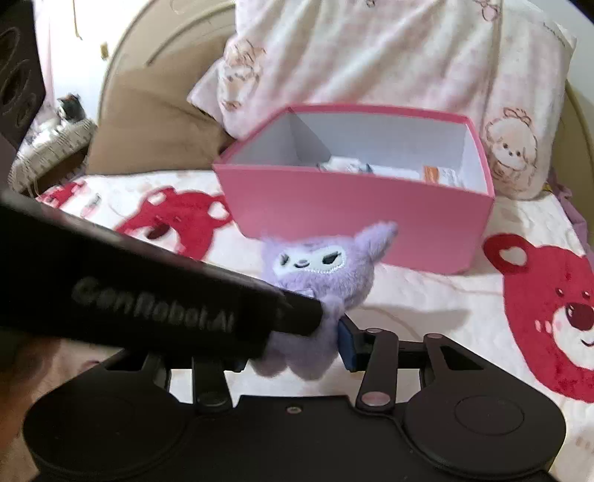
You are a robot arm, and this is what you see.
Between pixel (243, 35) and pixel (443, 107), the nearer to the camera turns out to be pixel (443, 107).
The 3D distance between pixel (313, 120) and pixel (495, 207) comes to 12.2 inches.
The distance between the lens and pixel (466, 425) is 1.6 inches.
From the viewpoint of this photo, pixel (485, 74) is 10.8 inches away.
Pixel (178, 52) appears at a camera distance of 21.2 inches.
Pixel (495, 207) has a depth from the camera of 12.0 inches.
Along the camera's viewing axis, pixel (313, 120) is 16.2 inches out.
